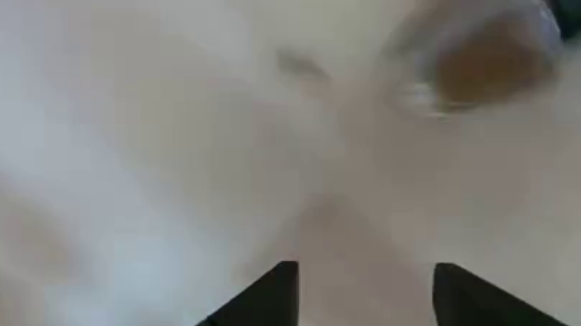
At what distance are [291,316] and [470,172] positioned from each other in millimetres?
58

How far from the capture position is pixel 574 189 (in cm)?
10.8

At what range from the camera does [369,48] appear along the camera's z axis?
111 mm

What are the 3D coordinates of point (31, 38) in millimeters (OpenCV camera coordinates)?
(-68, -33, 131)

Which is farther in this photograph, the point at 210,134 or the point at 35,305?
the point at 35,305

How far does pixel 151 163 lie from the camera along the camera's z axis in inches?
5.26

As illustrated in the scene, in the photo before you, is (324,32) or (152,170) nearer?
(324,32)

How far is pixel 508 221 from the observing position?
0.11 meters

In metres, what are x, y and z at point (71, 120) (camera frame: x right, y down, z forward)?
(-0.061, -0.012, 0.136)

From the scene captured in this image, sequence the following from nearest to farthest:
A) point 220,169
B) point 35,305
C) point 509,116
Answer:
point 509,116, point 220,169, point 35,305

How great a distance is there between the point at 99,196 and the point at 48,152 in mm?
19

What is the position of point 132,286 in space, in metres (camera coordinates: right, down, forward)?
(-0.049, 0.039, 0.147)

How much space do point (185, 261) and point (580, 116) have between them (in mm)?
112

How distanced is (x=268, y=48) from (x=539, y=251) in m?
0.09

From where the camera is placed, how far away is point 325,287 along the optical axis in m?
0.13

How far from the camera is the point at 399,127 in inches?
4.51

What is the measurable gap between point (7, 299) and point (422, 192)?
0.14m

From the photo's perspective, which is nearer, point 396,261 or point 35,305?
point 396,261

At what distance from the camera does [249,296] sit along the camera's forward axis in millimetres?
83

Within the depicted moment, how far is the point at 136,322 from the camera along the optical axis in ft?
0.49

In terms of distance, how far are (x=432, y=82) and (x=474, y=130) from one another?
0.050 ft

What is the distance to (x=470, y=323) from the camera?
0.08 m

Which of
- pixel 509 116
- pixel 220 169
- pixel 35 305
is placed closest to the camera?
pixel 509 116
